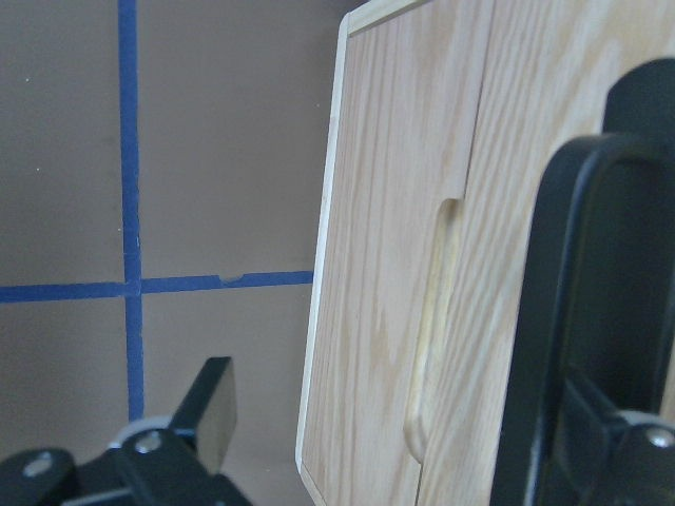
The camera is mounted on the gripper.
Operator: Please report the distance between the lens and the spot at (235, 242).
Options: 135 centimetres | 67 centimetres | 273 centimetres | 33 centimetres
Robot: 33 centimetres
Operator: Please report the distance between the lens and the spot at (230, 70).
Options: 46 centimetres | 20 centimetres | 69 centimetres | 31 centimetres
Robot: 31 centimetres
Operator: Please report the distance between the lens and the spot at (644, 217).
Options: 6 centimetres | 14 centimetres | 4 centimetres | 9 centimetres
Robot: 14 centimetres
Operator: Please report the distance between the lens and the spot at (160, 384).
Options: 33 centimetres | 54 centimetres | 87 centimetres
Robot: 33 centimetres
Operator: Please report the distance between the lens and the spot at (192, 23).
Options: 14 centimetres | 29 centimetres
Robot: 29 centimetres
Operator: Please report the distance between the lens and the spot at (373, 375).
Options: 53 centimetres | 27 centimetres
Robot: 27 centimetres
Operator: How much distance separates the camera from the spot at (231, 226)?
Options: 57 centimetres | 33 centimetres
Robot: 33 centimetres
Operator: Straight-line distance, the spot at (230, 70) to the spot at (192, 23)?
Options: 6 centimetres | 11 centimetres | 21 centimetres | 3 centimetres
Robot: 3 centimetres
